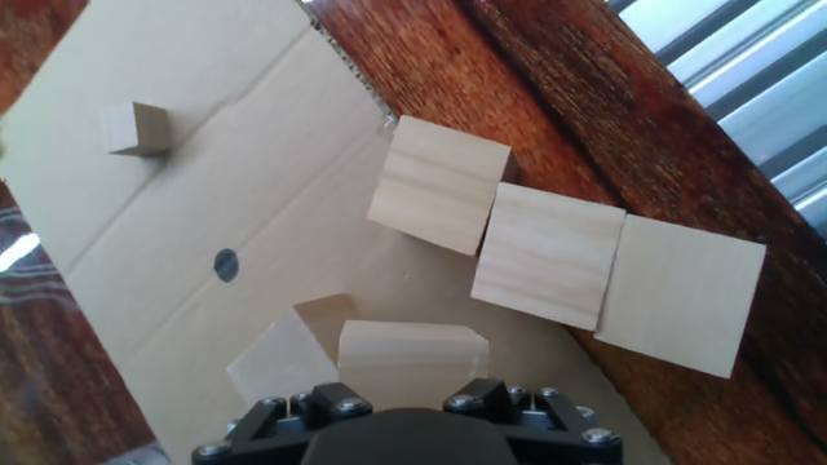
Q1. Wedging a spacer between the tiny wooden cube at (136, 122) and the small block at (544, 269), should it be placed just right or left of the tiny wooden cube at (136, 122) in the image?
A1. Right

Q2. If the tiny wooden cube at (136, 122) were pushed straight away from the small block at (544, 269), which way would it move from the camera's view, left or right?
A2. Left

